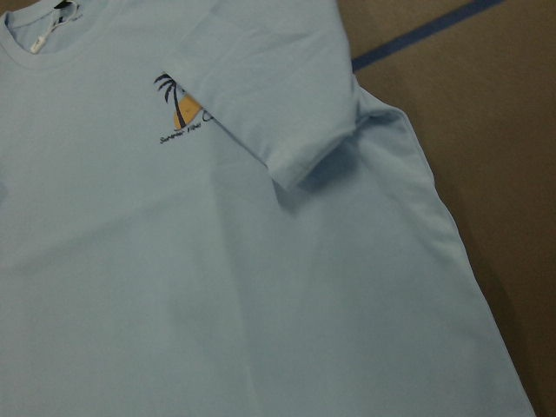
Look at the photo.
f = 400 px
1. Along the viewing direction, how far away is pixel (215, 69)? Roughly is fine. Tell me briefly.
The camera is 32 cm from pixel (215, 69).
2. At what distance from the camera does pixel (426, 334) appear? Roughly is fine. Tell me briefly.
About 22 cm from the camera.
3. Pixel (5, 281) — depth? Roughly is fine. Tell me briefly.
Pixel (5, 281) sits about 36 cm away.
